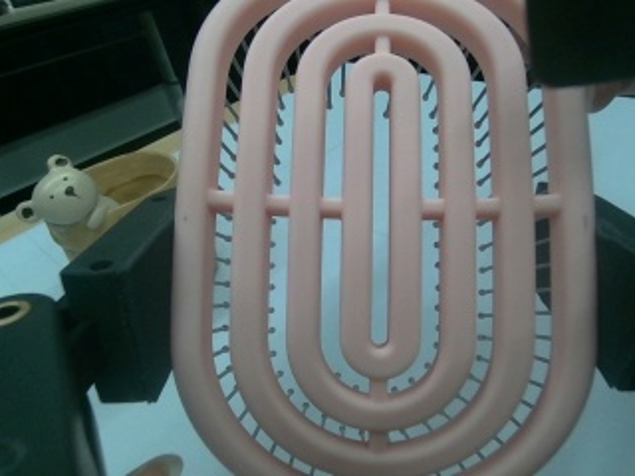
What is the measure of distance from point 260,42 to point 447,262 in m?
0.05

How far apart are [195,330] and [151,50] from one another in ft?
6.21

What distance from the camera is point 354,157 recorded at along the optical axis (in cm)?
7.5

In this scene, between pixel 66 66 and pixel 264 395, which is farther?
pixel 66 66

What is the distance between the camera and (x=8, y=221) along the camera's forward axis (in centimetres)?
44.1

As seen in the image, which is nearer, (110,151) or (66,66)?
(66,66)

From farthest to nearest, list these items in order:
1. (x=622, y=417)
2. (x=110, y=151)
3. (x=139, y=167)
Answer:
(x=110, y=151) > (x=139, y=167) > (x=622, y=417)

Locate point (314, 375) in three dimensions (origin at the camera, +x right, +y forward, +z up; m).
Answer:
(0.000, 0.071, -0.023)

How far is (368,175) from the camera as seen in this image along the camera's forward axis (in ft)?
0.24

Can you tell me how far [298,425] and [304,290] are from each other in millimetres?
24

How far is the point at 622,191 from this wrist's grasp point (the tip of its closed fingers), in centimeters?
27.5

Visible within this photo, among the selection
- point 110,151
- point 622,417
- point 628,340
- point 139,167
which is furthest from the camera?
point 110,151

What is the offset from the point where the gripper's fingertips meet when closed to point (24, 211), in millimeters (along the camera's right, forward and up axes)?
(-148, 102, 8)

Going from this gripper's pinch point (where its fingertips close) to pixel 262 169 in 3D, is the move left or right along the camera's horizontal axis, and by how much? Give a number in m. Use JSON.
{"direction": "left", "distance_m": 0.021}

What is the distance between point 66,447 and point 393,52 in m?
0.08

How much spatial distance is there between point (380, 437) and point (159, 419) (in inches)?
6.91

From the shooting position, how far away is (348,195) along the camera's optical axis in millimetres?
72

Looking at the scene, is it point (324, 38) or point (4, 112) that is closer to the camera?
point (324, 38)

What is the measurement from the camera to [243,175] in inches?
2.87

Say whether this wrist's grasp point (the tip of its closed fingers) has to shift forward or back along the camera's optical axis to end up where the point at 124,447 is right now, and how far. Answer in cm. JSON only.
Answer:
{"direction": "forward", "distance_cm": 10.0}

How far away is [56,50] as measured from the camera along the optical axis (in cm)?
152.9

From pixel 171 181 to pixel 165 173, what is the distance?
3.1cm

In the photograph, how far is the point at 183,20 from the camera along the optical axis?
171.0 cm

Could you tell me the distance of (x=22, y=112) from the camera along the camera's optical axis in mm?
1518

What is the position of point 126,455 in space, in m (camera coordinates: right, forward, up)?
(-0.088, 0.204, -0.100)

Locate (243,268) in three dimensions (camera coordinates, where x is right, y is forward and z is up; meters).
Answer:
(-0.012, 0.071, -0.005)

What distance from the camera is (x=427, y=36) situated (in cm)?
8.0
